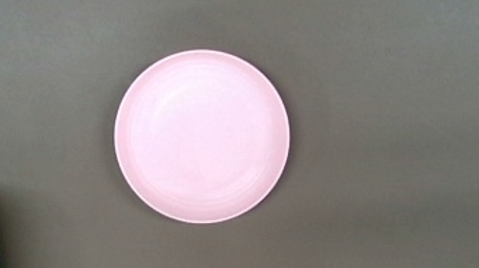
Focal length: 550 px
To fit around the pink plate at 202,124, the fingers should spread 7.7 inches.
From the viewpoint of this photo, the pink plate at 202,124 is 24.9 inches away.
